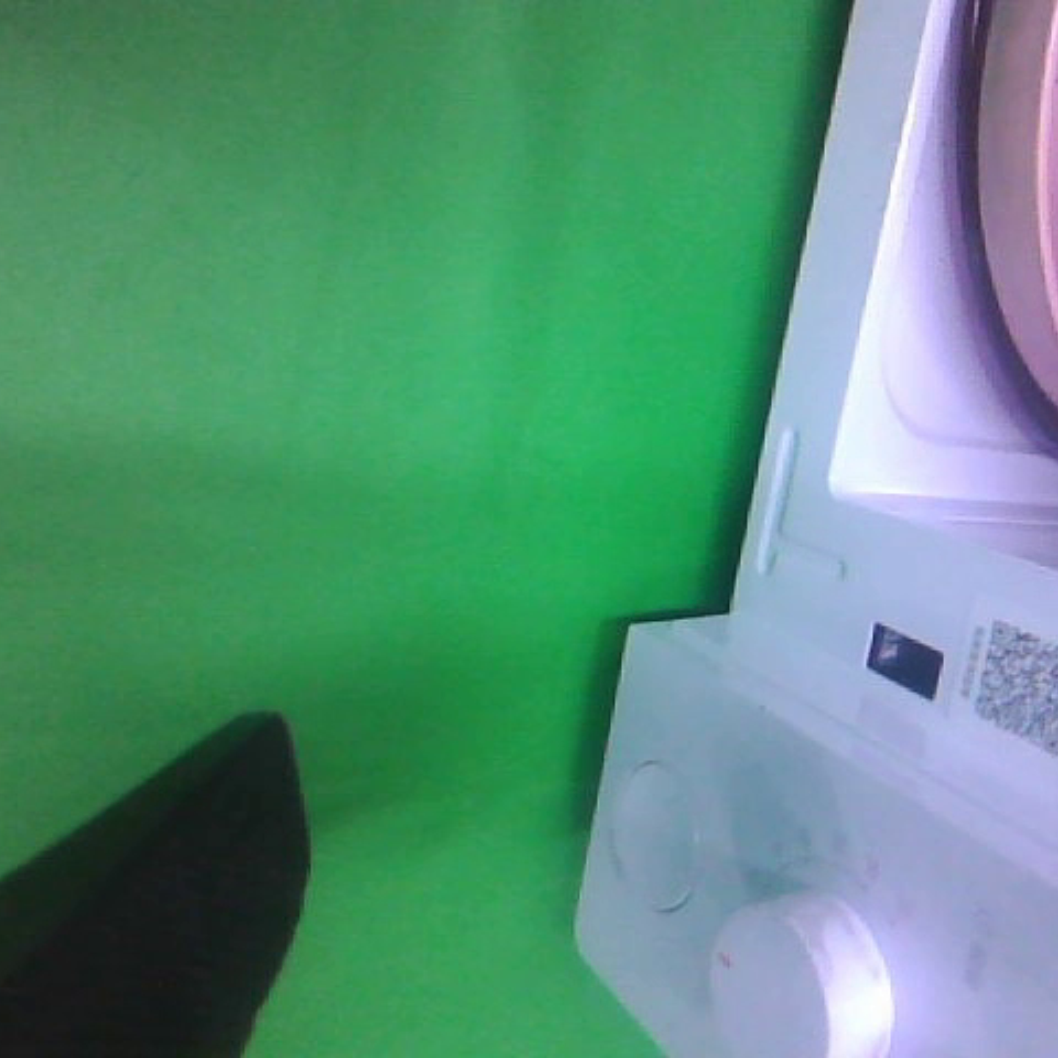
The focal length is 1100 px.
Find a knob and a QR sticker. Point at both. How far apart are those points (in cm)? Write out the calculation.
Knob: at (801, 970), depth ≈ 21.5 cm
QR sticker: at (1034, 686), depth ≈ 19.7 cm
Difference across the image ≈ 7.0 cm
Depth difference = 21.5 - 19.7 = 1.8 cm
Total distance = sqrt(difference across the image^2 + depth difference^2) = sqrt(7.0^2 + 1.8^2) = 7.2 cm
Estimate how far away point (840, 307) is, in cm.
27.2
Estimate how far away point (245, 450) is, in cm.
23.4
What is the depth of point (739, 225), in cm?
29.2
